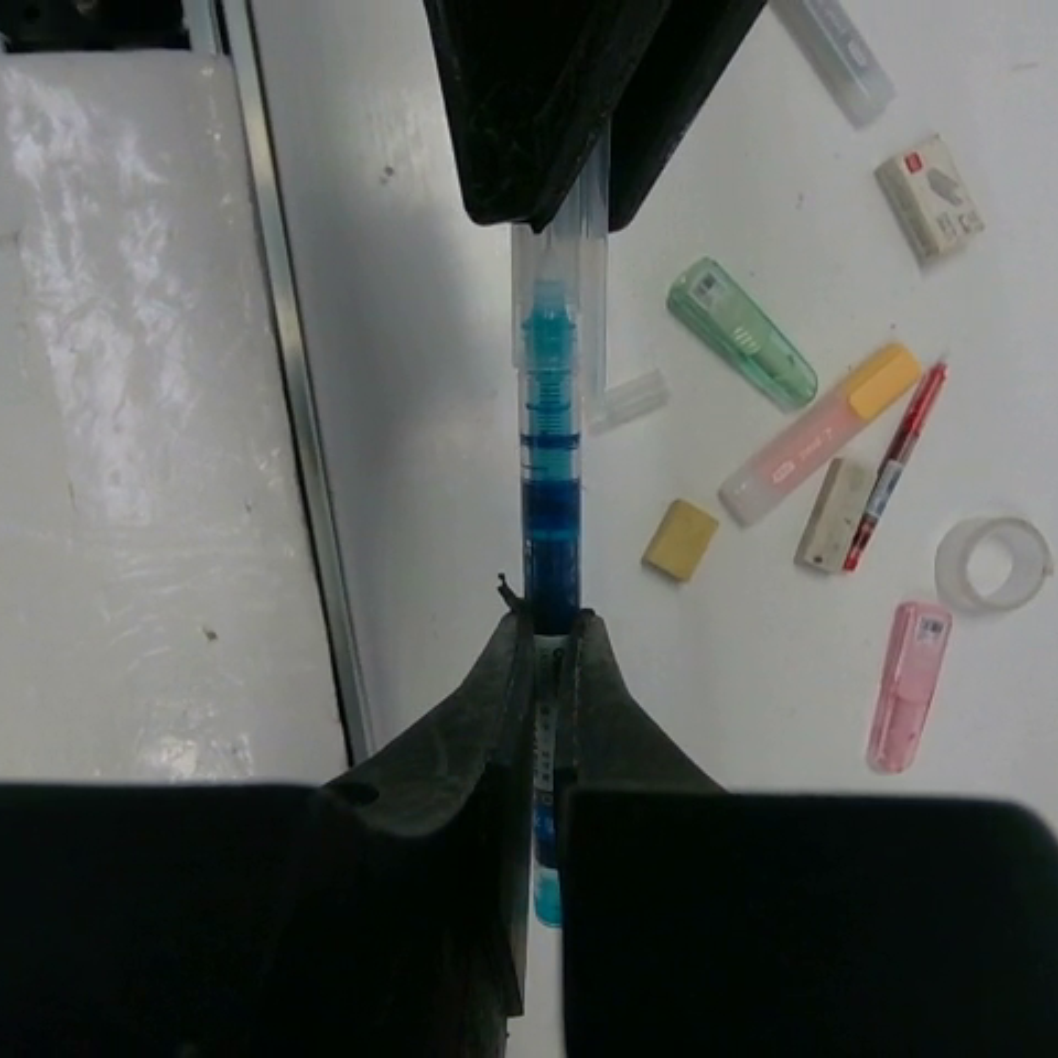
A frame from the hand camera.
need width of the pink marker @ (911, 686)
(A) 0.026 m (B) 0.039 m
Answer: A
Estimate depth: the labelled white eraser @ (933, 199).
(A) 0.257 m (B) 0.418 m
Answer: B
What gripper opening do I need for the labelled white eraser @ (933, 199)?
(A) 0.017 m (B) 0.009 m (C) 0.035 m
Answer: C
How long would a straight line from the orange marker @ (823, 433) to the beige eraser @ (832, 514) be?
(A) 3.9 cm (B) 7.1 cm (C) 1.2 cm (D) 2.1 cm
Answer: A
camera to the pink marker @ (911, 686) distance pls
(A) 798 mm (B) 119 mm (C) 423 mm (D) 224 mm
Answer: C
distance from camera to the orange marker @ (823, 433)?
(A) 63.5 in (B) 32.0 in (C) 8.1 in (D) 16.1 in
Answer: D
